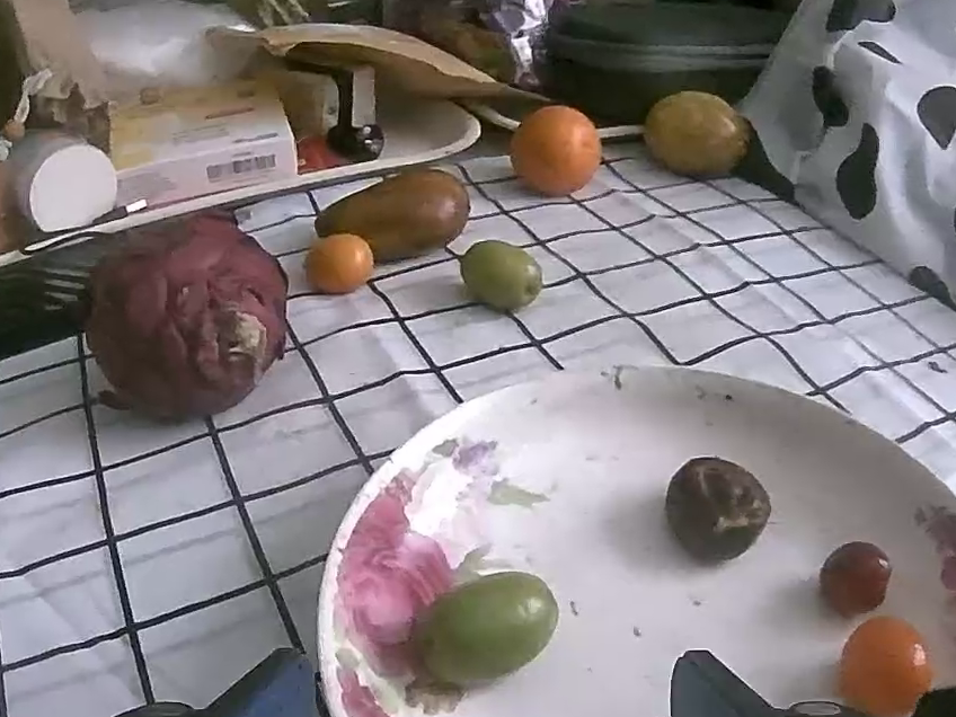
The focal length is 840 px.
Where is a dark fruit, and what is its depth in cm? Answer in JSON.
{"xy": [716, 510], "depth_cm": 25.0}
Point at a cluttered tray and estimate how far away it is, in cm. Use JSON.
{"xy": [422, 127], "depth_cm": 51.8}
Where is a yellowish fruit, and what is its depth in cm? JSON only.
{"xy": [698, 133], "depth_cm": 47.1}
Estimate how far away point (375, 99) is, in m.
0.541
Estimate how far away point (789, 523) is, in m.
0.268
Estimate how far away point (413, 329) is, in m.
0.359
